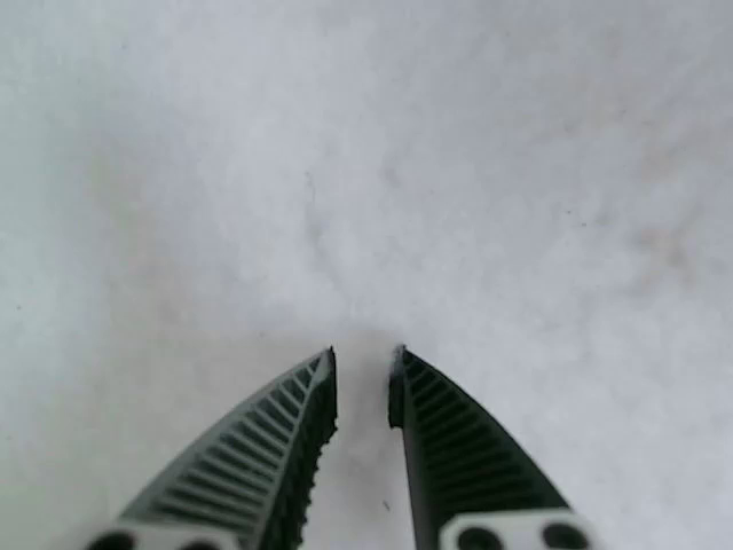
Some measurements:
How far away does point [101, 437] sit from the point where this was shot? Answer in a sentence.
The range from the camera to point [101, 437] is 15.8 cm.
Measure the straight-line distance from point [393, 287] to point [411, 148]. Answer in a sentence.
Measured point to point, point [393, 287] and point [411, 148] are 3.6 cm apart.
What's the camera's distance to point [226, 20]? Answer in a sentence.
The distance between the camera and point [226, 20] comes out to 14.5 cm.
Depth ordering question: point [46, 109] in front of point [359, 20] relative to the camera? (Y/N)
N.
